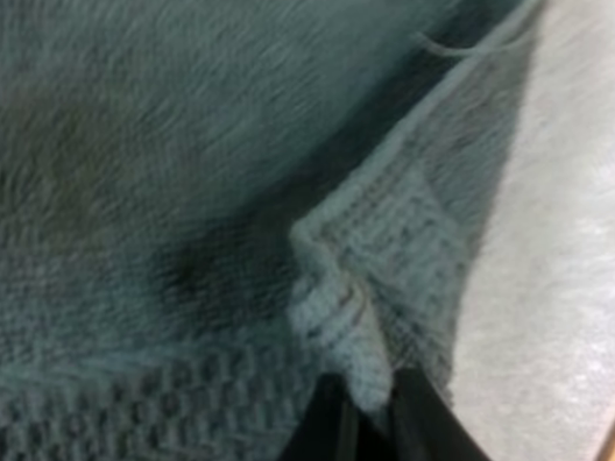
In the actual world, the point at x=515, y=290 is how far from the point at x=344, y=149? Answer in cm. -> About 9 centimeters.
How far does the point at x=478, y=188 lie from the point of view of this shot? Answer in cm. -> About 14 centimeters.
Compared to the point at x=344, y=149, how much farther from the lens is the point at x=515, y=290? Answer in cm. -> About 7 centimeters.
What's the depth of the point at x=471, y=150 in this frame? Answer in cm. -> About 14 centimeters.
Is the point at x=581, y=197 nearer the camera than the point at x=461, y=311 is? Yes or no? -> No.
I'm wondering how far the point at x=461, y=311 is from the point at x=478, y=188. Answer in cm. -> About 3 centimeters.
